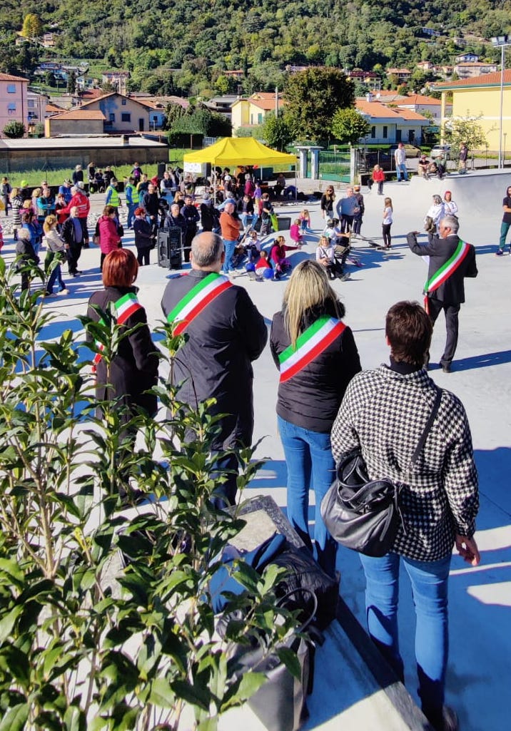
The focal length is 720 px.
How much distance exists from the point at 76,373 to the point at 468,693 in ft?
7.35

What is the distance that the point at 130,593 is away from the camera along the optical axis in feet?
5.60

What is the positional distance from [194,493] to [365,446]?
0.99 m

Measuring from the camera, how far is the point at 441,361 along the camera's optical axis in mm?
7656

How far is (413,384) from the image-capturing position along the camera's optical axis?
279 cm

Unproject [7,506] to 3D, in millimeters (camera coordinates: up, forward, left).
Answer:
(-612, 3121, 1075)

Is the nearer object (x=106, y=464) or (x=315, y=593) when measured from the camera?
(x=106, y=464)

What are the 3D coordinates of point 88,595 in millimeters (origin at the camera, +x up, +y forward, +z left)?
(-962, 3006, 696)

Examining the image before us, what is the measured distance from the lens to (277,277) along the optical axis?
1250cm

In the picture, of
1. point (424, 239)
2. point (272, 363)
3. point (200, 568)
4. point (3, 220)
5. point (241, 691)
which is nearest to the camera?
point (241, 691)

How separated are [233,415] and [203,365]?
0.35 m

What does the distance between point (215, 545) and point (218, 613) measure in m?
1.26

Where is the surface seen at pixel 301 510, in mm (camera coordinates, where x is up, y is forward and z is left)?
(-801, 3982, -255)

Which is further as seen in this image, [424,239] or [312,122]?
[312,122]

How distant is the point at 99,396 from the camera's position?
455cm

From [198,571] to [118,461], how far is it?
2.46ft

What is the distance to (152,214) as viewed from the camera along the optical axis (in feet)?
53.4

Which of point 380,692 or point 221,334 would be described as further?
point 221,334

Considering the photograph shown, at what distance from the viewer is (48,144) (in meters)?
42.3

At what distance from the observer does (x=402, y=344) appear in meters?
2.84

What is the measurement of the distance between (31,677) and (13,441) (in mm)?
1883

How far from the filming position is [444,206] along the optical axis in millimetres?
13562

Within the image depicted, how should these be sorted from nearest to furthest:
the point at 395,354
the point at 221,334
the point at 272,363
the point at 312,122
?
the point at 395,354 < the point at 221,334 < the point at 272,363 < the point at 312,122
